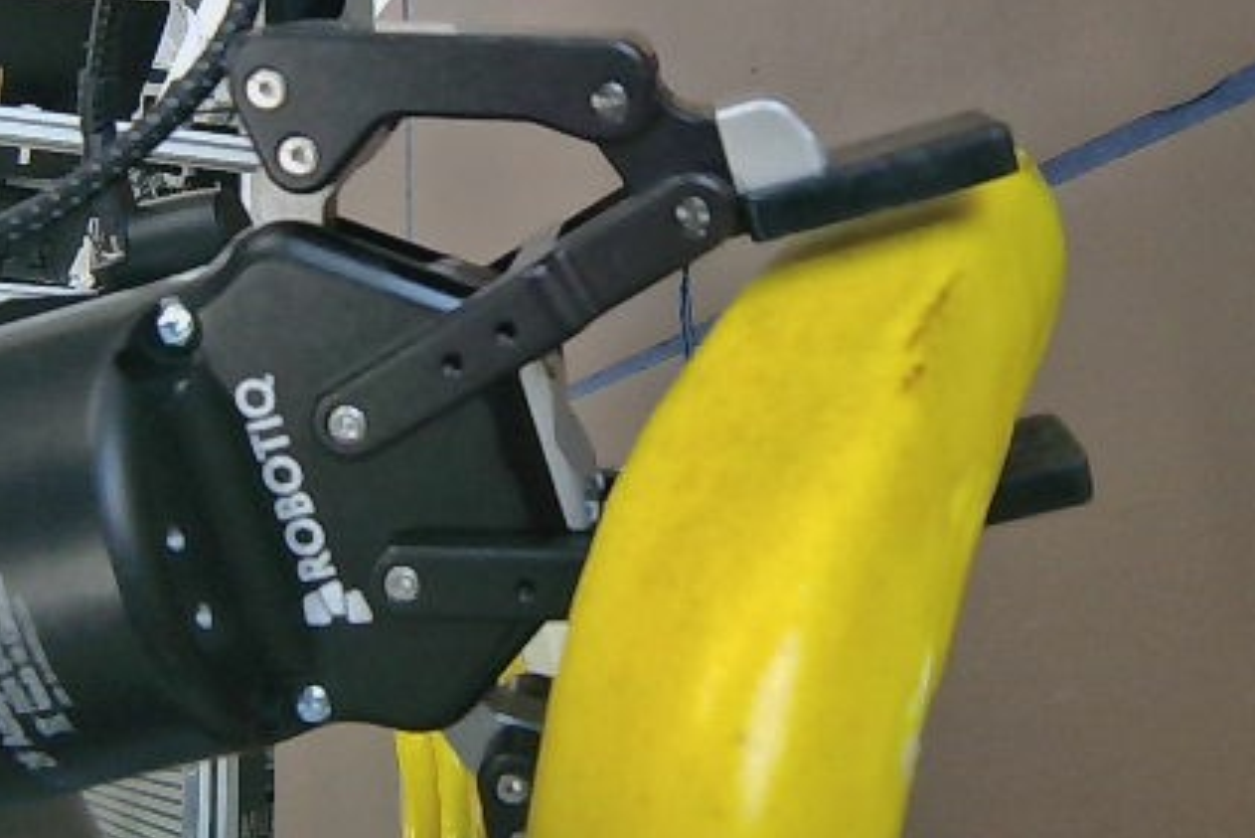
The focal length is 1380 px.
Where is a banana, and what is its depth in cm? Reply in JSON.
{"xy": [770, 600], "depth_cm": 13.3}
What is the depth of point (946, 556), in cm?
14.7
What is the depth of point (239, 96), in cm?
20.2
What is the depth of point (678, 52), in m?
0.70
